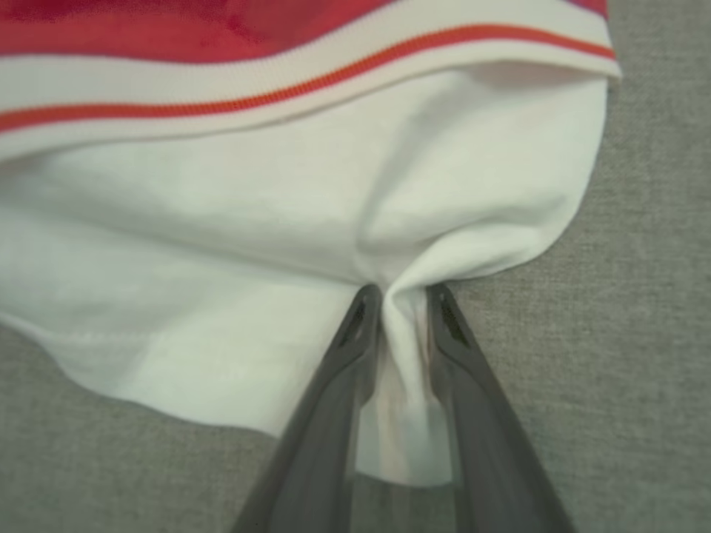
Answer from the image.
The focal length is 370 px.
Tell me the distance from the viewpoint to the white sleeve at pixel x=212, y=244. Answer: 9.2 cm.
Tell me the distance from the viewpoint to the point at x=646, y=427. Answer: 7.3 cm.
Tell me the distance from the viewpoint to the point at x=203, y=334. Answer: 9.4 cm.
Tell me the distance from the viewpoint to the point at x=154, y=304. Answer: 9.4 cm.
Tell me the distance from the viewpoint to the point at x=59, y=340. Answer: 9.6 cm.
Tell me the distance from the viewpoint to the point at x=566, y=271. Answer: 8.2 cm.
